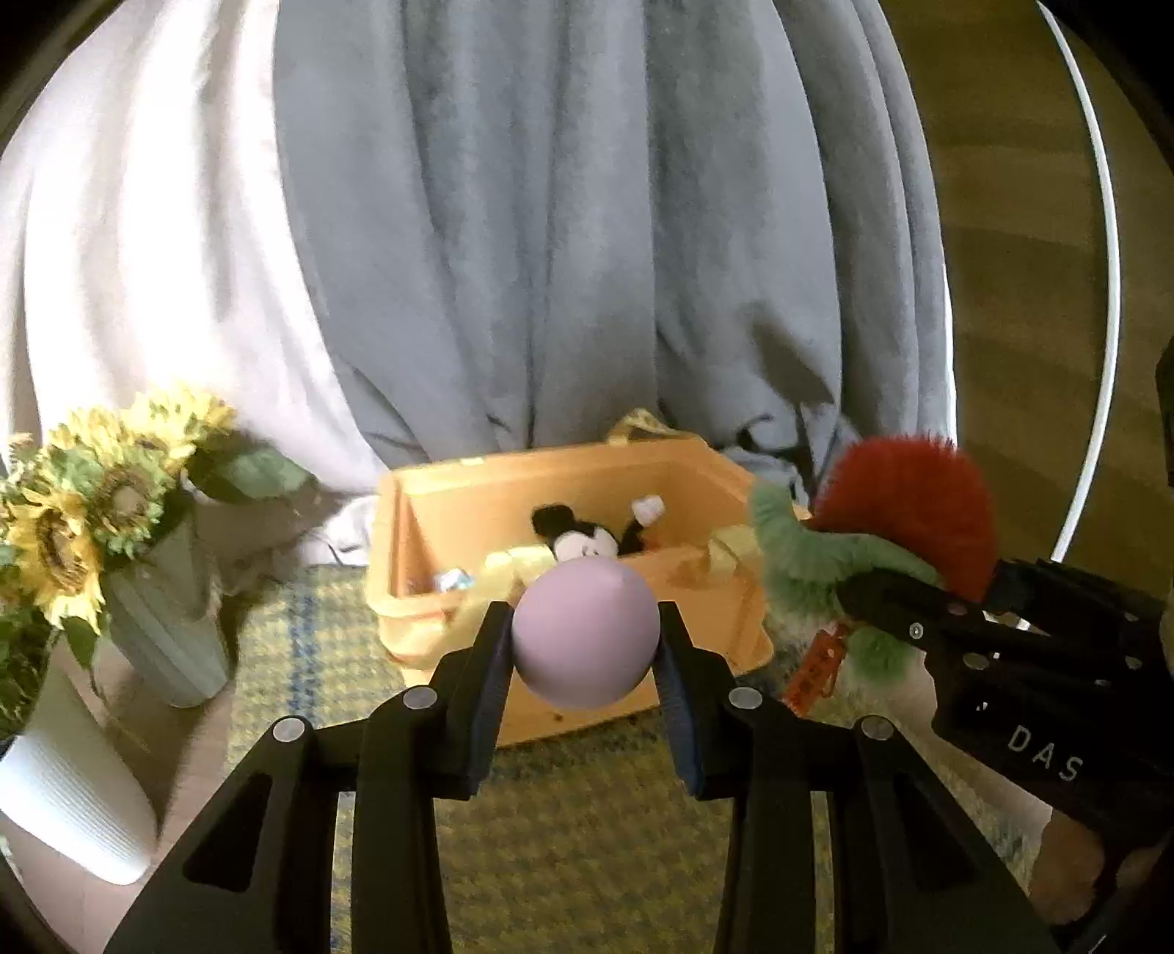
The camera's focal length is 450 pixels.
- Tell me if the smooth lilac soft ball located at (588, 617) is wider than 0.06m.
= no
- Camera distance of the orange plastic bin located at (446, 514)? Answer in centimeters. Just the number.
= 37.3
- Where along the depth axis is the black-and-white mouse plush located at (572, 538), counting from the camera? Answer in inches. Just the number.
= 14.4
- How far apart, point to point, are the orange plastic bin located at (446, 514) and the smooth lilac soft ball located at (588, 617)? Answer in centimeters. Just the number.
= 29.8
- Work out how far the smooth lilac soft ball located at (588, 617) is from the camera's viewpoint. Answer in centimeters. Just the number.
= 9.9
